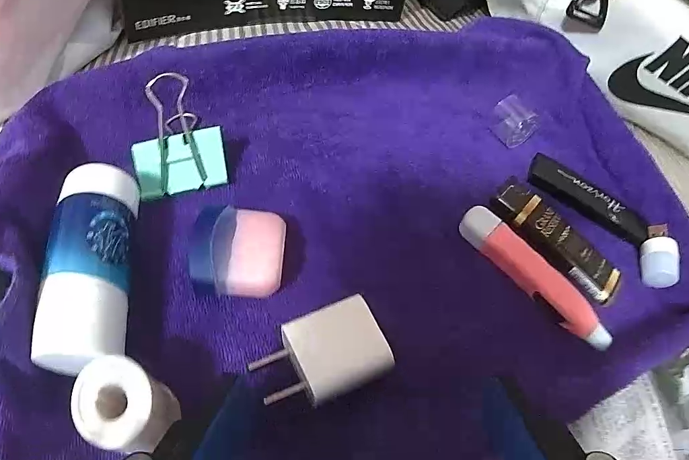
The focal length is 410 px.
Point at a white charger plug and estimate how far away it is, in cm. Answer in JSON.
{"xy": [338, 362], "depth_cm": 12.5}
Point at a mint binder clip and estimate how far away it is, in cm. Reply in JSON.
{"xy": [180, 163], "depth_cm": 16.4}
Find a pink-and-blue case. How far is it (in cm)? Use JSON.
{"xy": [241, 250], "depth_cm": 14.4}
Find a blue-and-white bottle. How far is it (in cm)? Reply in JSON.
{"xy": [86, 271], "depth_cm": 11.5}
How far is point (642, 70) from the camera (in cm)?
22.7
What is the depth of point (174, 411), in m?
0.123
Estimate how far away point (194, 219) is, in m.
0.167
